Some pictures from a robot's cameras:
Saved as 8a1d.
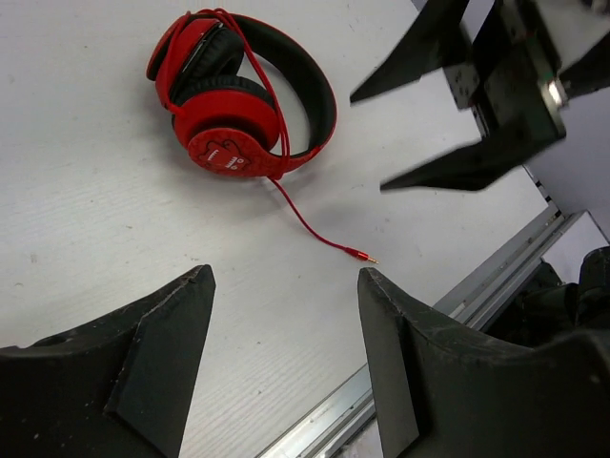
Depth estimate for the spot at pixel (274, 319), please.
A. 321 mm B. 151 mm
A
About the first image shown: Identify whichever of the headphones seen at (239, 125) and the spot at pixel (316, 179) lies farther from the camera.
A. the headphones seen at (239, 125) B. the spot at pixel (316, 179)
B
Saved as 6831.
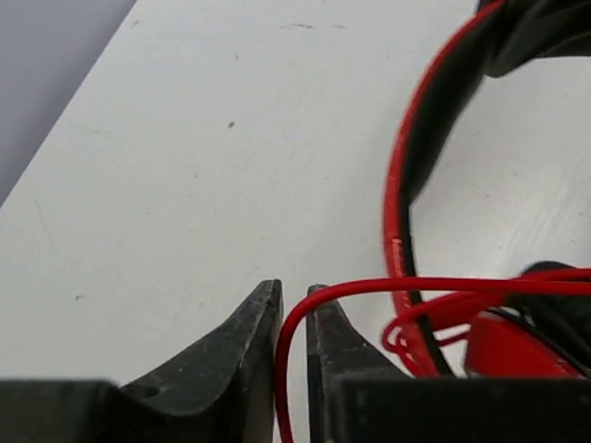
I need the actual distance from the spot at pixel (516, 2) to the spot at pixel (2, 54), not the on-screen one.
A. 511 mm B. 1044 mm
A
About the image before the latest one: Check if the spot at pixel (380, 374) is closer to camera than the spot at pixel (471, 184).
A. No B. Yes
B
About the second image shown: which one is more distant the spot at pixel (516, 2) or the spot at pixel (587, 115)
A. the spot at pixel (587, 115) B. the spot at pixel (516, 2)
A
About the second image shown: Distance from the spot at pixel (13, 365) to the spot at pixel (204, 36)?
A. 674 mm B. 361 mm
B
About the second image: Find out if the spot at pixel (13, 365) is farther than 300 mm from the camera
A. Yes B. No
A
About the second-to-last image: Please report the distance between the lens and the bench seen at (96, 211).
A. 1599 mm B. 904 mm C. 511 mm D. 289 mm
D
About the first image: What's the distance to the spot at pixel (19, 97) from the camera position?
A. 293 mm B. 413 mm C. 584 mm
A
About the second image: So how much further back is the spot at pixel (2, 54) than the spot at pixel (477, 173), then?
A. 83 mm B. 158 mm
B
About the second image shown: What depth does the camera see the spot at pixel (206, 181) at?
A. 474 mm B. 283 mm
A
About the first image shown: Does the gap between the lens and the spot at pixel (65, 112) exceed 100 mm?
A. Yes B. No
A
